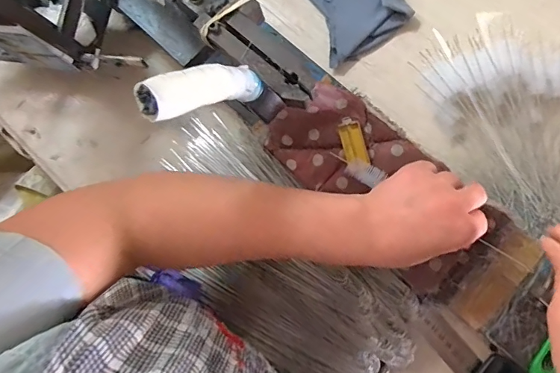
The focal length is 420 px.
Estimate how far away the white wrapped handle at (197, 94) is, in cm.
27.9
